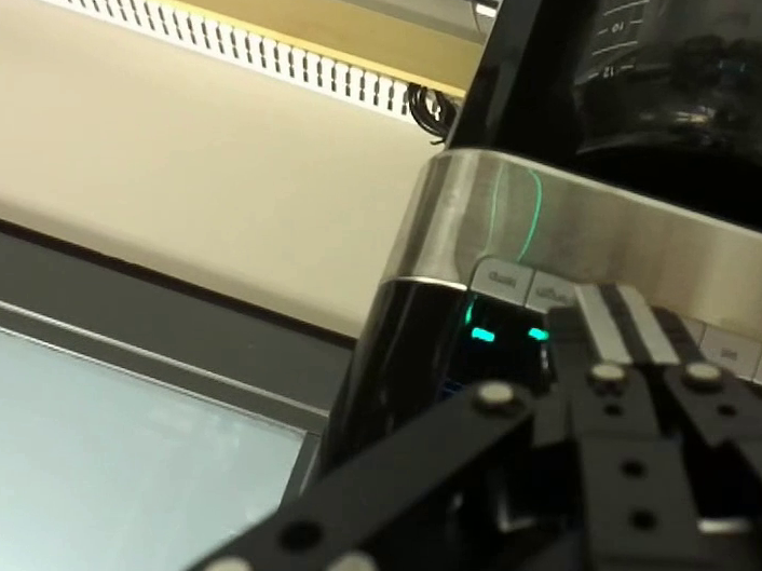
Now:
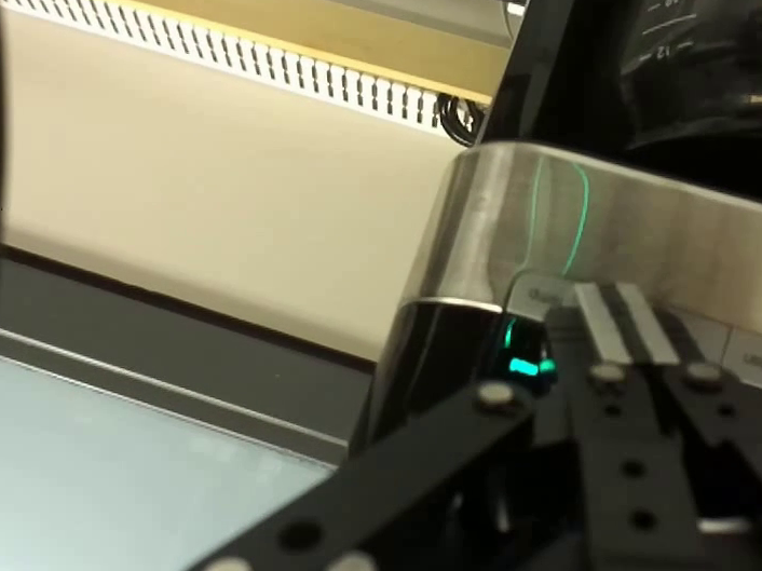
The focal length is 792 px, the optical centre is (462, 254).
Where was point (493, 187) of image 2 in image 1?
[461, 186]
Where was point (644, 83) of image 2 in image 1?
[593, 94]
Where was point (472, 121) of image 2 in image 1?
[439, 111]
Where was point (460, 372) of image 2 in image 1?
[427, 343]
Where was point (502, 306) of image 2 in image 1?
[467, 285]
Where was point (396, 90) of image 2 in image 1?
[369, 78]
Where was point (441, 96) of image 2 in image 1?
[411, 86]
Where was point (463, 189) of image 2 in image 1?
[436, 187]
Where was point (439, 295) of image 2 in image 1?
[414, 275]
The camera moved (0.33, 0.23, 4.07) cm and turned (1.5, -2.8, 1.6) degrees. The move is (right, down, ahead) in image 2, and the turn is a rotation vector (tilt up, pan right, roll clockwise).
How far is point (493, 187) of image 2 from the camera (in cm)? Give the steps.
Same point in image 1: (461, 186)
Lens distortion: small
With the camera's turn undone = (461, 186) rotated by (-1.5, 2.8, -1.6) degrees = (498, 206)
Shift in y = 206 - 187 = 19 px
Pixels from centre = 206 - 254 = -48 px
Depth = (focal length × move down - pixels from centre × move ahead) / shift = (792 × 0.23 - (-48) × 4.07) / 19 = (182.16 - (-195.36)) / 19 = 377.52 / 19 = 19.9 cm
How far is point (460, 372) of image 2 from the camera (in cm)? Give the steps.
Same point in image 1: (427, 343)
Lens distortion: small
With the camera's turn undone = (427, 343) rotated by (-1.5, 2.8, -1.6) degrees = (468, 364)
Shift in x = 468 - 460 = 8 px, too small to triangulate
Depth by eye ≈ 17.9 cm
